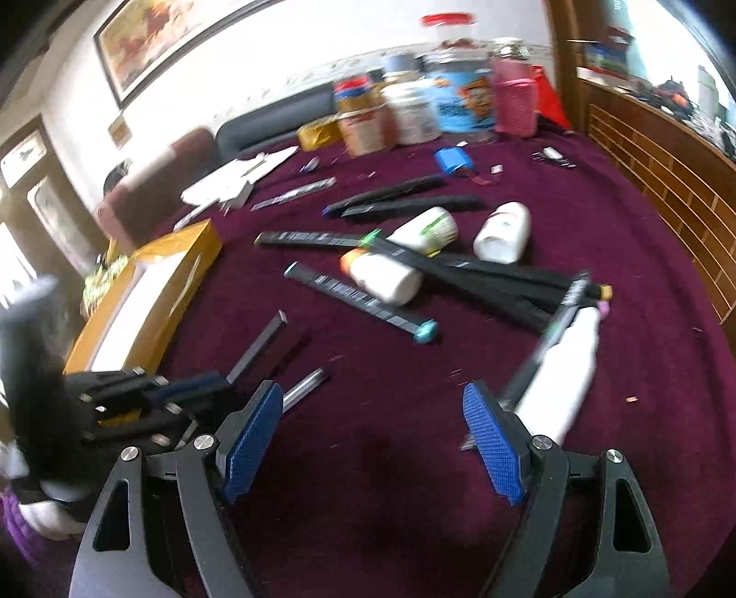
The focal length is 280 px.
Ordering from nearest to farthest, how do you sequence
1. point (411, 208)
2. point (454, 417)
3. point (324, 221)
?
point (454, 417)
point (411, 208)
point (324, 221)

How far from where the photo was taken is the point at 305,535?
119mm

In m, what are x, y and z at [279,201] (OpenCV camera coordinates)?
(-0.134, -0.163, 0.381)

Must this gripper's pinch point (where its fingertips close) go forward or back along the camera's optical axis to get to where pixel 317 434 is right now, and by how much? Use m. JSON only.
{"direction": "forward", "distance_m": 0.031}

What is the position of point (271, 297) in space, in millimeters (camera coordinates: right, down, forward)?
(-91, -13, 249)

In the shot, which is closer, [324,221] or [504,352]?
[504,352]

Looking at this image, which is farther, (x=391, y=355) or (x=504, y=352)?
(x=391, y=355)

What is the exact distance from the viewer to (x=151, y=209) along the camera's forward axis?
43.11 inches

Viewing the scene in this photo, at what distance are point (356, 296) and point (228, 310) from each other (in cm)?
13.9

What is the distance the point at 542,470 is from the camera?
0.055 metres

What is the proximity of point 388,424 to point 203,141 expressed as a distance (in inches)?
81.26

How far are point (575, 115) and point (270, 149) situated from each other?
1400mm

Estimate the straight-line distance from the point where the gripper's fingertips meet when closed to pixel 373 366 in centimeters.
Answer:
5.2

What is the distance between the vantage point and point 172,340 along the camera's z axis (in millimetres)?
250

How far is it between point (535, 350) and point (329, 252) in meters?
0.201

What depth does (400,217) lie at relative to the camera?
278 millimetres

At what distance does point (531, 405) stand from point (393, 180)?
31.0cm

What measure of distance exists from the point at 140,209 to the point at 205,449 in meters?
1.587

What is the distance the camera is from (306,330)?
214 mm

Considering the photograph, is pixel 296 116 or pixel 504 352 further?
pixel 296 116

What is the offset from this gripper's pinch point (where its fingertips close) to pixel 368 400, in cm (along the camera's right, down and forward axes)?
(-0.2, 1.7, 3.8)

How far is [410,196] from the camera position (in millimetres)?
303

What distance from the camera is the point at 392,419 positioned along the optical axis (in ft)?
0.511

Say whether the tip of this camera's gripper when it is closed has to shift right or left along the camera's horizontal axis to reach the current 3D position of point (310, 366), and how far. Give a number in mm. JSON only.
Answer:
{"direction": "left", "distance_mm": 43}

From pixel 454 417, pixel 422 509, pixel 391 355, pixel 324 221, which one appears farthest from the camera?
pixel 324 221

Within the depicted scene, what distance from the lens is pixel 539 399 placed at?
0.122 m

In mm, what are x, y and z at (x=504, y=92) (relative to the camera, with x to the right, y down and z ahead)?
(209, -340, 303)
